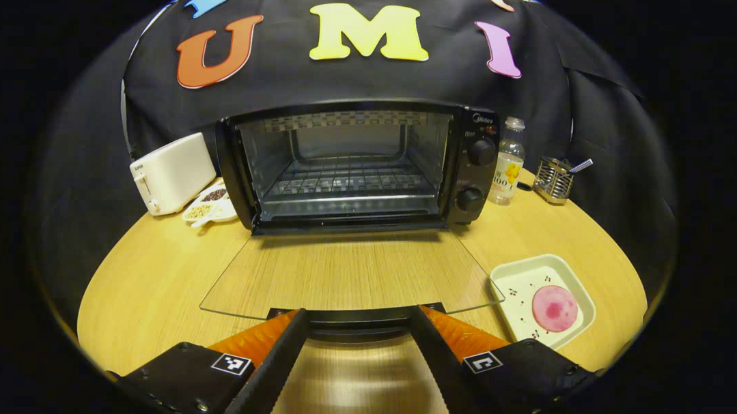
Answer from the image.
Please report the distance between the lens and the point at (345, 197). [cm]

Approx. 29.0 centimetres.

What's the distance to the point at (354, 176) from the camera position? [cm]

Approx. 35.5 centimetres.

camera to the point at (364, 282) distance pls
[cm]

Approx. 22.1 centimetres.

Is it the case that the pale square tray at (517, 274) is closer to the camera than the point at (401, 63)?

Yes.

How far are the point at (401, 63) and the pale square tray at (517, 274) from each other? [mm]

Approx. 621 millimetres.

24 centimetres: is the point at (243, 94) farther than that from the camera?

Yes.

